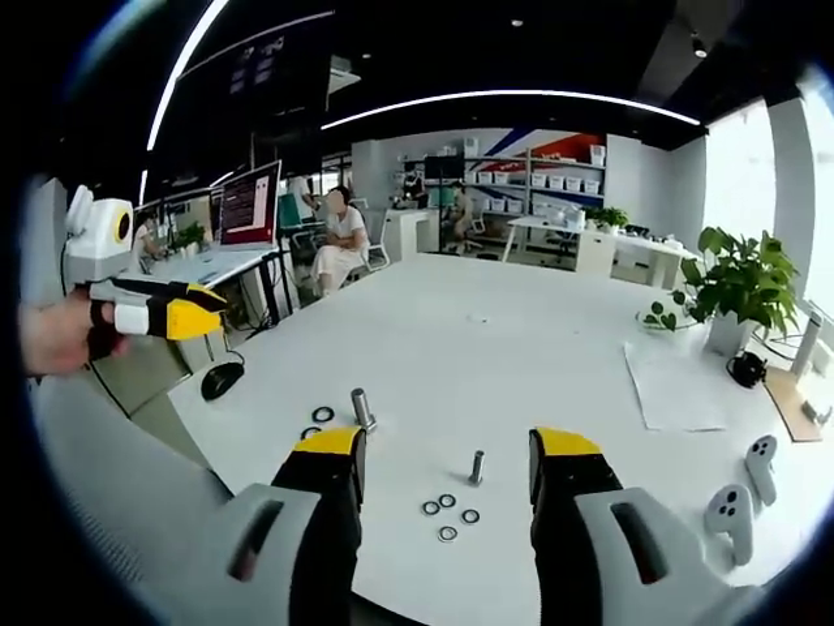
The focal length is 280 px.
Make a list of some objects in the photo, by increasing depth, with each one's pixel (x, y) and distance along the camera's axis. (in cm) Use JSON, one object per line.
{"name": "silver metal bolt", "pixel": [474, 479], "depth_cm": 27.0}
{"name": "silver metal bolt", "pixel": [364, 417], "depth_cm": 33.9}
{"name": "black computer mouse", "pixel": [220, 378], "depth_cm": 39.0}
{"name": "computer monitor", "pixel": [249, 200], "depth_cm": 63.6}

